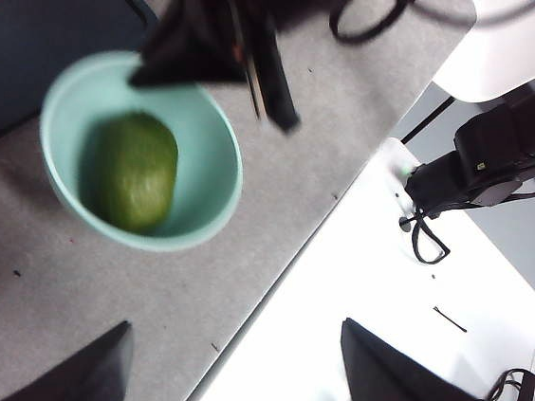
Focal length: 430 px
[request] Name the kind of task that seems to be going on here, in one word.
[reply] Pick-and-place
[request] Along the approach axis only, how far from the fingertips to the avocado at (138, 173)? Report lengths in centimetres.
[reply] 16.3
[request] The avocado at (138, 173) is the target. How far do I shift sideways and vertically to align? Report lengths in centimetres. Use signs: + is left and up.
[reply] 6.5, 0.8
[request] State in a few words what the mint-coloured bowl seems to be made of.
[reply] Smooth, hard plastic
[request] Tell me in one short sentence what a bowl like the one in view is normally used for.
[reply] It is normally used for holding or serving food.
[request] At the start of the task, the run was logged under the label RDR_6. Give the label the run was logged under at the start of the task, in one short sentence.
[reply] The run was logged under the label RDR_6.
